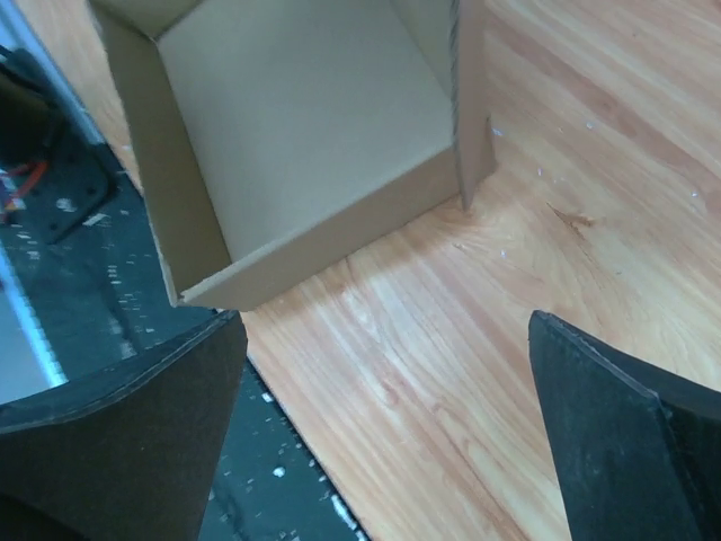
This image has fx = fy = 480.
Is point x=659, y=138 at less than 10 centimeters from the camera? Nope.
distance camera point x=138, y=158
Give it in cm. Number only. 30.5
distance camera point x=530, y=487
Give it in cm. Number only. 24.5
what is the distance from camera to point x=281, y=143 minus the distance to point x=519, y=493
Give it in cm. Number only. 9.8
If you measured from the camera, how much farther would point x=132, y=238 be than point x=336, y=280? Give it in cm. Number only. 5.9
